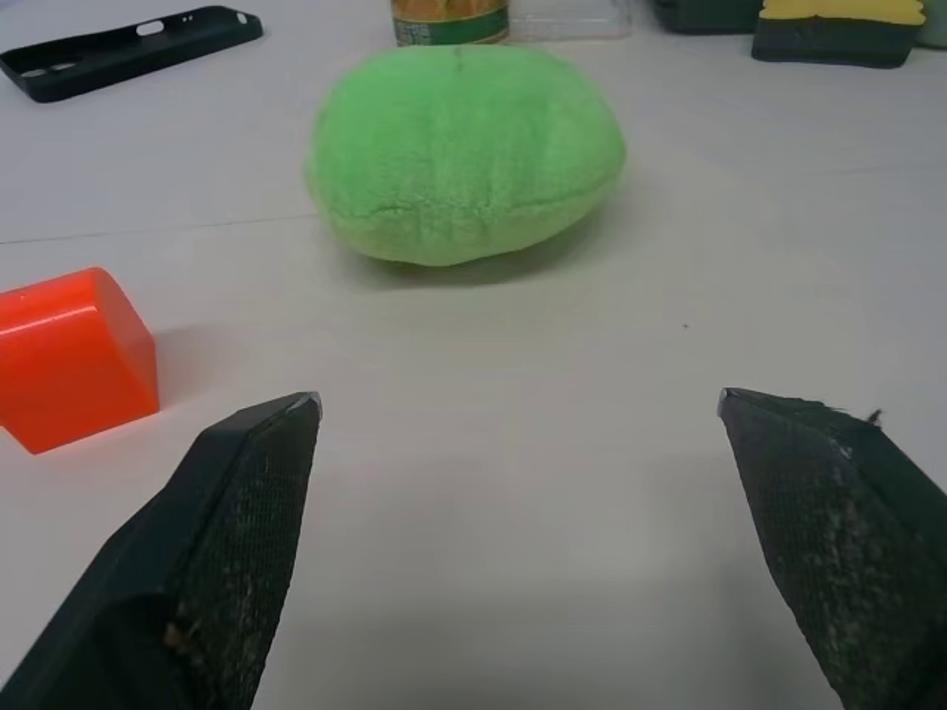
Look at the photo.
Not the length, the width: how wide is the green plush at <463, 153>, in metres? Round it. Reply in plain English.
For the green plush at <463, 153>, the width is 0.06 metres.
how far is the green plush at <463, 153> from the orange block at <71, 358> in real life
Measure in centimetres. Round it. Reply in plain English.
distance from the orange block at <71, 358> to the green plush at <463, 153> is roughly 11 centimetres
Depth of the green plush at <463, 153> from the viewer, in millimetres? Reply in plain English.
The green plush at <463, 153> lies at roughly 151 millimetres from the camera.
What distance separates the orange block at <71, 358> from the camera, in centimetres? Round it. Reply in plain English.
The depth of the orange block at <71, 358> is 13 centimetres.
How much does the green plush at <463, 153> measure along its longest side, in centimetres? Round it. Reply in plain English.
From one end to the other, the green plush at <463, 153> is roughly 9 centimetres.
